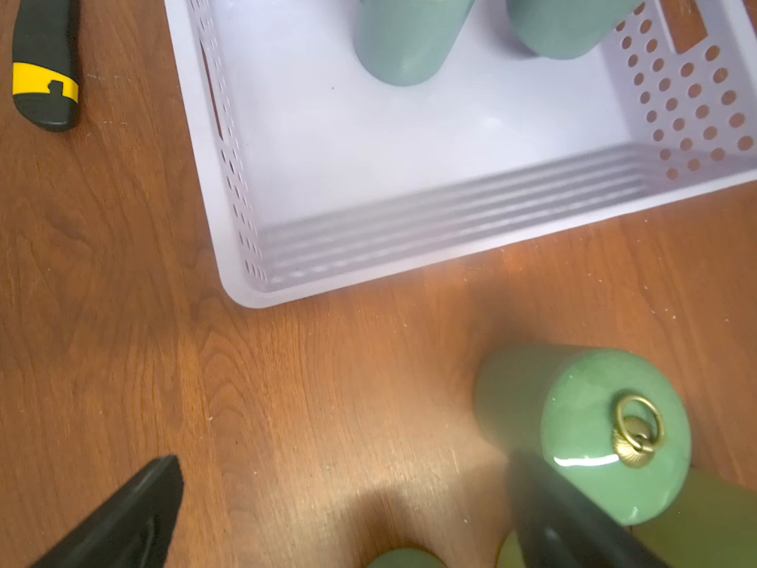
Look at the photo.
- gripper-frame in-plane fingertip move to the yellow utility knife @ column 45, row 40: 213 millimeters to the left and 108 millimeters up
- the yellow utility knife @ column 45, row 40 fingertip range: 329 millimeters
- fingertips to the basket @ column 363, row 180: 12 millimeters to the right, 19 millimeters up and 205 millimeters forward
